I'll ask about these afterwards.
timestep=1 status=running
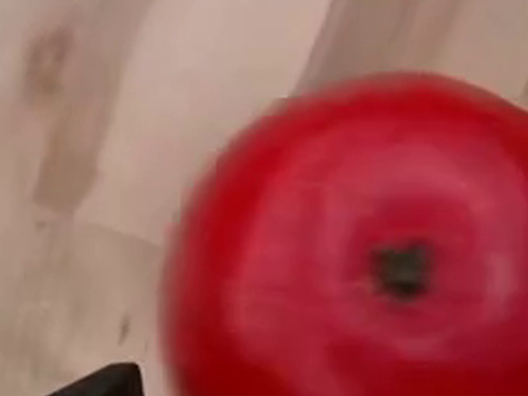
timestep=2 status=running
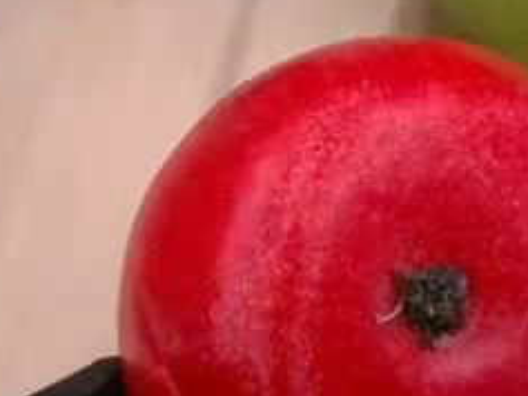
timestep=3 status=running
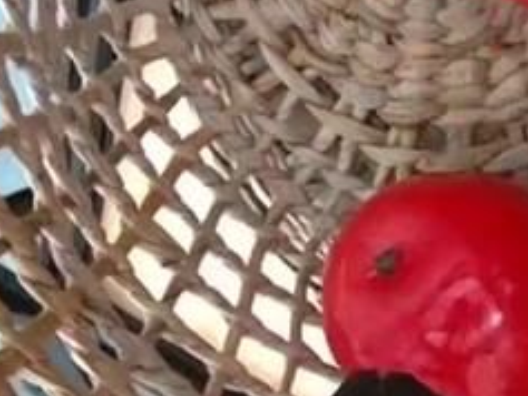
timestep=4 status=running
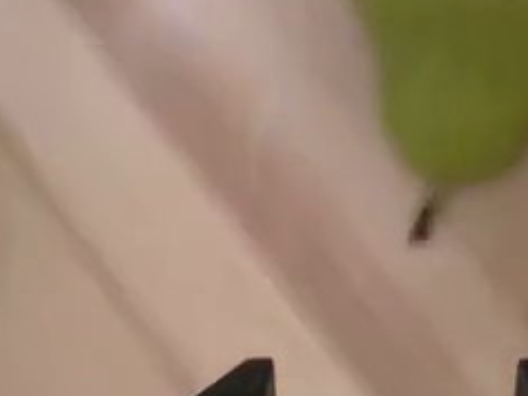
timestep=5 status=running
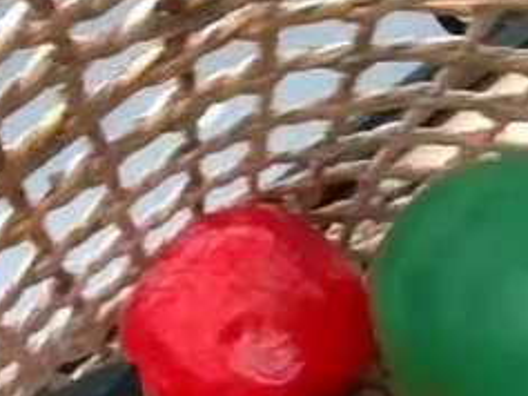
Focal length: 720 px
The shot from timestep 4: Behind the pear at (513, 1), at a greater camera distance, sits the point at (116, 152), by 9.9cm.
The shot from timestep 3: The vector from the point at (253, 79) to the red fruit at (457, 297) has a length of 12.0cm.
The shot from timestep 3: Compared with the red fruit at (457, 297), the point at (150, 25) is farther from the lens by 9.0cm.
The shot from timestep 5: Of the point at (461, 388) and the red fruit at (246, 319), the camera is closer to the point at (461, 388).
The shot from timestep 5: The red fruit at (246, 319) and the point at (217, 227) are 3.4cm apart.
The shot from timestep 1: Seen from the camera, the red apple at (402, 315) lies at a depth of 8.5cm.
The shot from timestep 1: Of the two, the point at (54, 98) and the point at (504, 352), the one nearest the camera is the point at (504, 352).
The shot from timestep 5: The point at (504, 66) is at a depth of 20.0cm.
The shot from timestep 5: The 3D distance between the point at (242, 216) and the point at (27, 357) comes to 8.6cm.
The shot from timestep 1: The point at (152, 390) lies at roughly 17.4cm from the camera.
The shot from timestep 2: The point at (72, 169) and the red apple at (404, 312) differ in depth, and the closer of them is the red apple at (404, 312).
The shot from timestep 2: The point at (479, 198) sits 8.5cm from the camera.
